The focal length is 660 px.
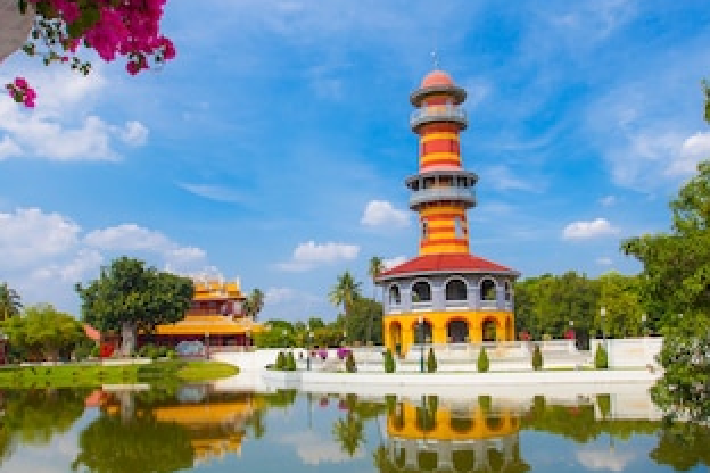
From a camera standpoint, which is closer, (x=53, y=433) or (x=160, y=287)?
(x=53, y=433)

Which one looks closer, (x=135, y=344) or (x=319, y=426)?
(x=319, y=426)

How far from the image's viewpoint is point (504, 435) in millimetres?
13661

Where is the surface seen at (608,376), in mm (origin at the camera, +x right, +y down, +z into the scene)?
(9471, 5257, 24095)

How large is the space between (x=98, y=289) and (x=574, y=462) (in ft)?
141

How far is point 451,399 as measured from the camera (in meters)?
21.5

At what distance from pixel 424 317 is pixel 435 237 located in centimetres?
461

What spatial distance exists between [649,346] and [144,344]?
124ft

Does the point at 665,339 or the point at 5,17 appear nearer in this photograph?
the point at 5,17

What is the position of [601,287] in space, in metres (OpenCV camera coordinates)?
(18.31, 3.90, 48.37)

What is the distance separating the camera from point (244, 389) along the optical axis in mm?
29060

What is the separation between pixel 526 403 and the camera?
1922cm

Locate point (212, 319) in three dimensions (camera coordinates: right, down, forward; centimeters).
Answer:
(-1170, 703, 5500)

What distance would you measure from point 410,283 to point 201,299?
29.2m

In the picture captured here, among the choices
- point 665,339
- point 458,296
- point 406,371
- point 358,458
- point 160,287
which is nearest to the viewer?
point 665,339

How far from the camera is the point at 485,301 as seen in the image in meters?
34.8

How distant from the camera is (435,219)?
120 ft

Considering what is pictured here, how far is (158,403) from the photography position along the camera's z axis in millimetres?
23191

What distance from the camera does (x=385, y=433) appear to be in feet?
50.2

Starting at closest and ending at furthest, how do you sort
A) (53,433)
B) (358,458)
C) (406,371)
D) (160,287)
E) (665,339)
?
(665,339), (358,458), (53,433), (406,371), (160,287)

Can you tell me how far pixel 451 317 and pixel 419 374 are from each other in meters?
7.76

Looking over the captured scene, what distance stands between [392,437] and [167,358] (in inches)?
1169

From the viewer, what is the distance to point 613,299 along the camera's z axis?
4210 centimetres
